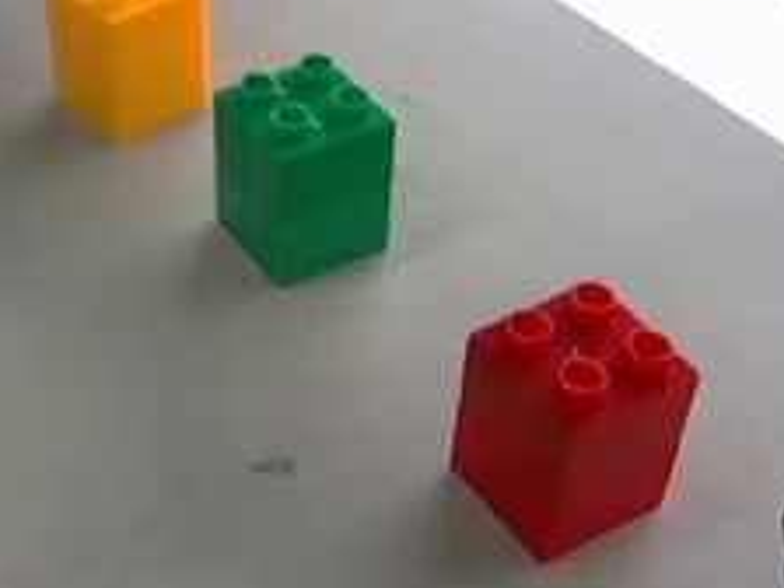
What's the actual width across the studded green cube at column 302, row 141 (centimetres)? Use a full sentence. The studded green cube at column 302, row 141 is roughly 4.0 cm across.
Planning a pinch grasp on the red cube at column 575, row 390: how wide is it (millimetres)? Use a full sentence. The width of the red cube at column 575, row 390 is 46 mm.
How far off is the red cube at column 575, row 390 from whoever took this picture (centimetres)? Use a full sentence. From the viewpoint of this photo, the red cube at column 575, row 390 is 23.5 cm away.
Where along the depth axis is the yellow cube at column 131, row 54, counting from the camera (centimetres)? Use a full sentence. The camera is separated from the yellow cube at column 131, row 54 by 34.7 cm.
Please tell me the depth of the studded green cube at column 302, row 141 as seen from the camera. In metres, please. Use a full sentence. Relative to the camera, the studded green cube at column 302, row 141 sits at a depth of 0.298 m.
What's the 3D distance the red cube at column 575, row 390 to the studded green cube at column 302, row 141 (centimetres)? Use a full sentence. The distance from the red cube at column 575, row 390 to the studded green cube at column 302, row 141 is 9.3 cm.
